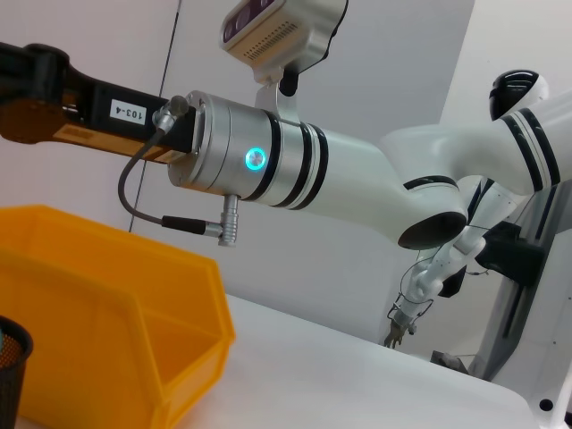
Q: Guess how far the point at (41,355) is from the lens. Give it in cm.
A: around 37.0 centimetres
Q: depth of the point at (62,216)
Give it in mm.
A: around 504 millimetres
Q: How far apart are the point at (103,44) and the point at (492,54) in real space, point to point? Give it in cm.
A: around 218.6 centimetres
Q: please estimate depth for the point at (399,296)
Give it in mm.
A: around 2031 millimetres
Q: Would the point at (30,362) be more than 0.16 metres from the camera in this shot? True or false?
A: true
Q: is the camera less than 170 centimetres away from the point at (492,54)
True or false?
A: false
